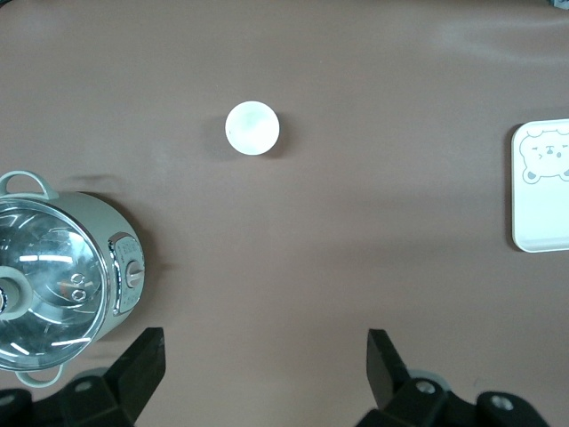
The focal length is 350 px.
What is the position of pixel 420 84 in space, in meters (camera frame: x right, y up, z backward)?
(0.221, 0.221, -0.571)

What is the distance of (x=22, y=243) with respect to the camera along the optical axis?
1.718ft

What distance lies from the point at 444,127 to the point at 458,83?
0.076 meters

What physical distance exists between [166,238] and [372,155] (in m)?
0.380

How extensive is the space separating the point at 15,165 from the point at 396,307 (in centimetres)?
70.3

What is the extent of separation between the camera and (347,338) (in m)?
0.613

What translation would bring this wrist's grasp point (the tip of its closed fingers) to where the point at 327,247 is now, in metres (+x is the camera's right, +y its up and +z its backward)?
(0.080, 0.010, -0.434)

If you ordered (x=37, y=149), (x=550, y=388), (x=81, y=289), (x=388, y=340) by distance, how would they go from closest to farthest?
(x=388, y=340), (x=81, y=289), (x=37, y=149), (x=550, y=388)

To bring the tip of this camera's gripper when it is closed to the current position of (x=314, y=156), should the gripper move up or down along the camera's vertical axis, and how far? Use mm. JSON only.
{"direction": "up", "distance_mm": 166}

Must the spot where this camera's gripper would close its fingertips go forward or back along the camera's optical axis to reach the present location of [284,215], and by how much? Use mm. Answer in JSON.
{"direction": "forward", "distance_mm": 428}

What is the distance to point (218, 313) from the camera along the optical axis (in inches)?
23.96

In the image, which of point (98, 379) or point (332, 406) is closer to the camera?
point (98, 379)

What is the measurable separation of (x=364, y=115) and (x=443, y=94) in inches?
5.33

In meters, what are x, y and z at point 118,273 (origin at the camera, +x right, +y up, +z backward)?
(-0.237, -0.079, -0.482)

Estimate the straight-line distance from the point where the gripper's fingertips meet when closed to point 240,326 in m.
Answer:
0.471

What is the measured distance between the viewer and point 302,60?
567mm

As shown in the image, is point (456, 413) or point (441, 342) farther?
point (441, 342)

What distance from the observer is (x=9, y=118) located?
574 millimetres

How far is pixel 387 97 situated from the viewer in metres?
0.573

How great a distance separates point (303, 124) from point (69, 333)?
0.496 m

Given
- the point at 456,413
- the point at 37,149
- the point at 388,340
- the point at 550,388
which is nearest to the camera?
the point at 456,413

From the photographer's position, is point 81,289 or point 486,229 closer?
point 81,289

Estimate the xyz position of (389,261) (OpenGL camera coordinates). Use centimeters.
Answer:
(17.9, -7.6, -60.0)

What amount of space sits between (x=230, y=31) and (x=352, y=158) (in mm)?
290

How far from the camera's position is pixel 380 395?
0.125 meters

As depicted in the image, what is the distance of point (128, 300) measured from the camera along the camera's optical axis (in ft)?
1.687

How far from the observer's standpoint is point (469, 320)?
611 mm
